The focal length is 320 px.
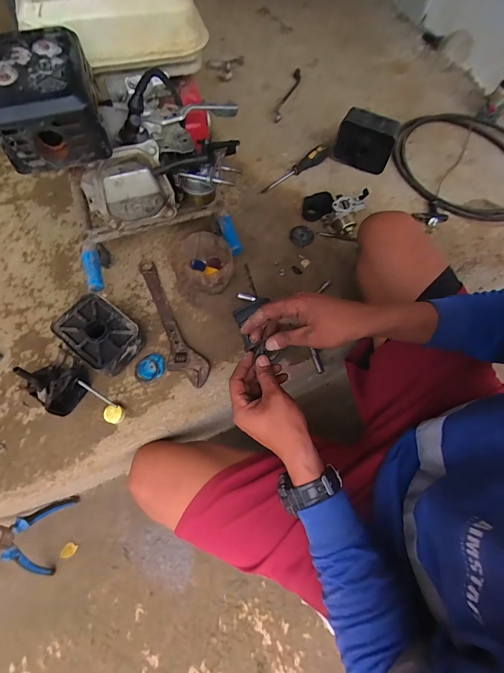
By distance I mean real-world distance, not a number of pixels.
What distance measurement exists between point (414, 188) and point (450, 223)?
135 mm

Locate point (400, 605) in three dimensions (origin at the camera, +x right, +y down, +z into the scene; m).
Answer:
(0.151, 0.273, 0.330)

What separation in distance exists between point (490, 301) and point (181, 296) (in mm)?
518

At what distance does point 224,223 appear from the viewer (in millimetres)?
653

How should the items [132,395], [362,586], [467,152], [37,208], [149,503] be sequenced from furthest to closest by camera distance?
1. [467,152]
2. [37,208]
3. [132,395]
4. [149,503]
5. [362,586]

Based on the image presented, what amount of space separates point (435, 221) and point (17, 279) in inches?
37.20

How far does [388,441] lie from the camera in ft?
1.618

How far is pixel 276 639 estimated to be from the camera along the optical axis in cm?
63.7

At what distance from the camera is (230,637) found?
0.635 metres

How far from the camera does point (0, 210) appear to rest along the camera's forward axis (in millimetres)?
737

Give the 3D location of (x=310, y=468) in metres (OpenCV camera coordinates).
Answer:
(0.067, 0.150, 0.370)

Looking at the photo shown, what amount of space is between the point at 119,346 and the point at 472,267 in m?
0.778

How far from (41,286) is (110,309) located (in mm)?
208

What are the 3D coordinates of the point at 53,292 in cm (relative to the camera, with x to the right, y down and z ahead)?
(-40.7, -8.9, 66.3)

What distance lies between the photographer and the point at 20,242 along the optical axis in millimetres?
707

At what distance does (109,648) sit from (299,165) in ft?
3.671

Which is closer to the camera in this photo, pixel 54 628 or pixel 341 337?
pixel 341 337

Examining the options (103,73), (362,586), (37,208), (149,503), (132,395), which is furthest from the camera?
(37,208)

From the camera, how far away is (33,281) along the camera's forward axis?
672mm

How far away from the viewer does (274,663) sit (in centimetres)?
62.3

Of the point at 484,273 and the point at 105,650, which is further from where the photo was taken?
the point at 484,273

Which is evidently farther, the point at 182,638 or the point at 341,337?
the point at 182,638

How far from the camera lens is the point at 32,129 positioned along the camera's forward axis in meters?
0.312
